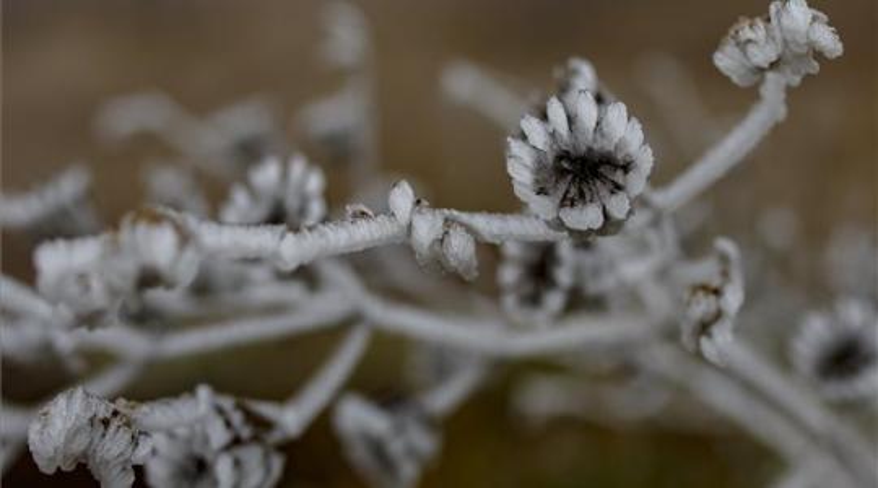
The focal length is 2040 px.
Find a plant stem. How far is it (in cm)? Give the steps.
Pixel: (727, 147)
Endpoints: (662, 209), (786, 88)
Size in pixels = sqrt((786 - 662)^2 + (209 - 88)^2) = 173 px
Physical size: about 1.3 cm
Depth = focal length * physical size / size in pixels = 2040 * 1.3 / 173 = 15.3 cm
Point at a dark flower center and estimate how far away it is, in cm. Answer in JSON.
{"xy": [589, 168], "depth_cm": 14.8}
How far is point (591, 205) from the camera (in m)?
0.145
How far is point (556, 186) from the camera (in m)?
0.146
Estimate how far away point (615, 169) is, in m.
0.147
